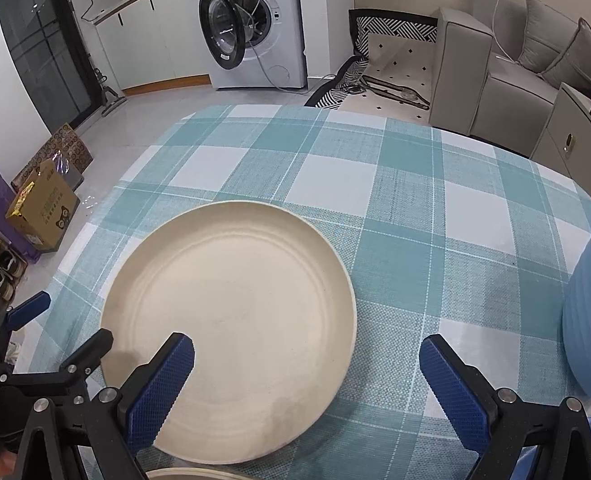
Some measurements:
farther from camera: the surface at 222,243 than the surface at 364,98? Return JSON.
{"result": false}

From the viewpoint of this shot, is the surface at 259,316 under 30cm away? Return JSON.
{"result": true}

Where along the depth axis is the surface at 241,299, counting from the camera in centimetres? Return JSON.
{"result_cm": 20.3}

What depth does the camera see the surface at 207,127 at in centimetres? Return JSON.
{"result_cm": 36.8}

How far away from the viewer does the surface at 469,241 sit in centimetres? Return JSON.
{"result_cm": 21.1}

